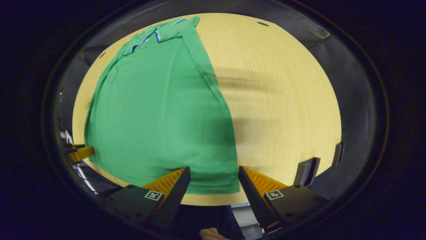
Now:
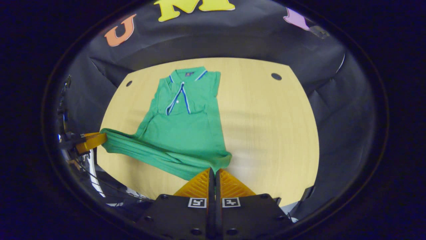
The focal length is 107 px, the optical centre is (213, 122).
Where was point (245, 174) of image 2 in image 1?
[258, 104]
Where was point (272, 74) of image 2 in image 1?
[258, 22]
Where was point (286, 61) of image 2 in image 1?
[273, 18]
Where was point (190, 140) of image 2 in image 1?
[155, 63]
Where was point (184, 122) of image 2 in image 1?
[151, 50]
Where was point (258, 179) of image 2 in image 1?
[283, 116]
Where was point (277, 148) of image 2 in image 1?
[291, 73]
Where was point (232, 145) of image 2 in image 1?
[223, 60]
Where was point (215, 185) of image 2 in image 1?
on the gripper
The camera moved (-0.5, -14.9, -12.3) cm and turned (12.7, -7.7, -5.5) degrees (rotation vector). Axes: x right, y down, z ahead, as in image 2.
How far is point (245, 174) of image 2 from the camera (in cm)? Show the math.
In image 1: (258, 104)
Lens distortion: too large to triangulate
Depth ~ 25.1 cm
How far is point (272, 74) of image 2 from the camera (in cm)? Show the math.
In image 1: (258, 22)
Lens distortion: too large to triangulate
Depth ~ 40.0 cm
